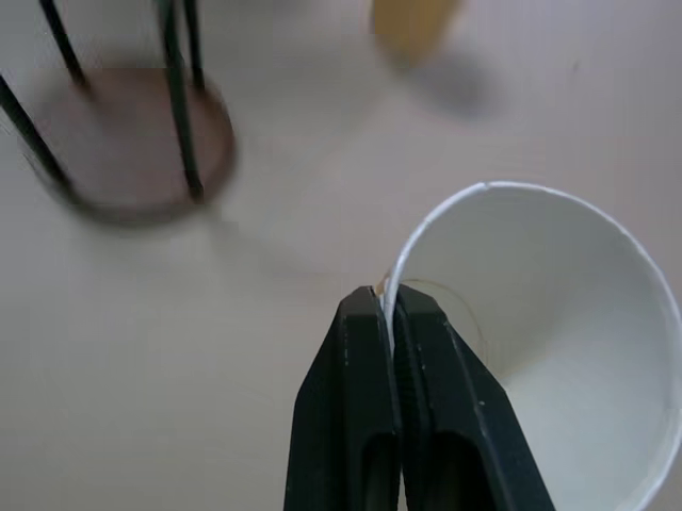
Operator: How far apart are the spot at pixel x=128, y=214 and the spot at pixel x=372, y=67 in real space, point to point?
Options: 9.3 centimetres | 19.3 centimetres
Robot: 19.3 centimetres
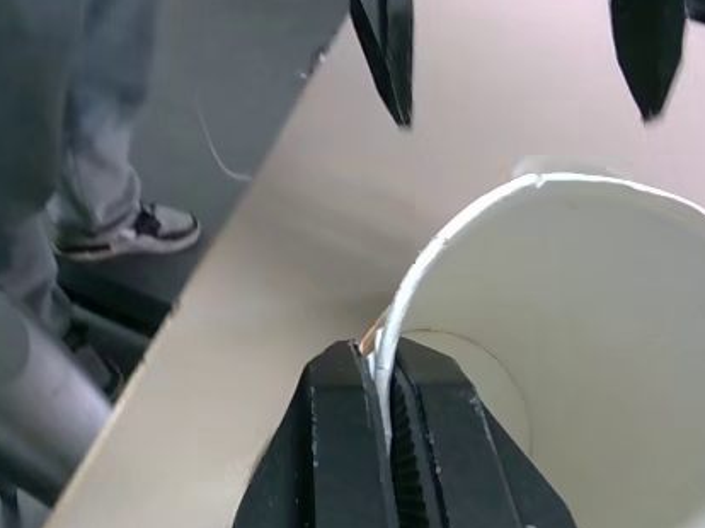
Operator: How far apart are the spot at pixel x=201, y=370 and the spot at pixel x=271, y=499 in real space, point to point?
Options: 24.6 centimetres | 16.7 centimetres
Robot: 24.6 centimetres
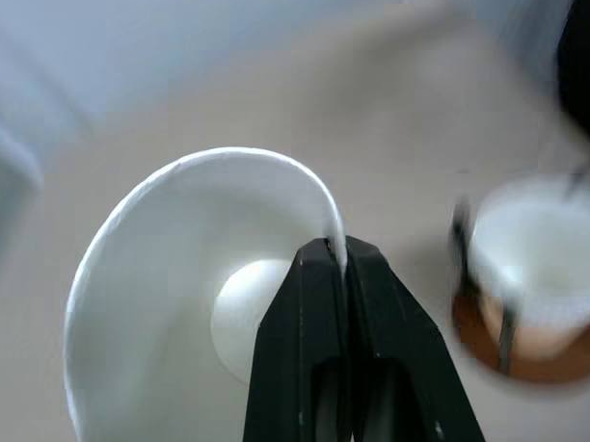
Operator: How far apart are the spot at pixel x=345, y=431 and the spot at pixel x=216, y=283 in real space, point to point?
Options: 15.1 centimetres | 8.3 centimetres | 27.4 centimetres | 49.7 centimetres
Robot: 8.3 centimetres
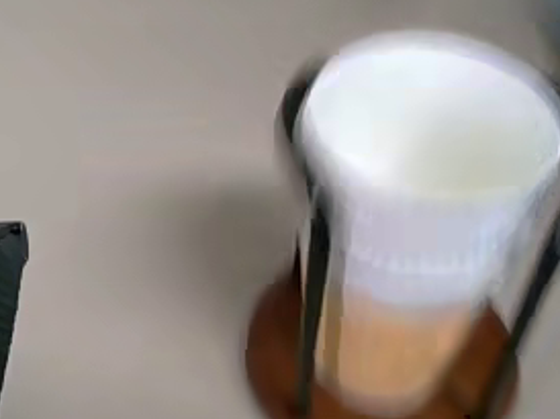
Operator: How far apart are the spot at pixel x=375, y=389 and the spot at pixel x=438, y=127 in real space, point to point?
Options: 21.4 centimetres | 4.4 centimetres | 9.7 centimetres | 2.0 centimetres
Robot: 9.7 centimetres
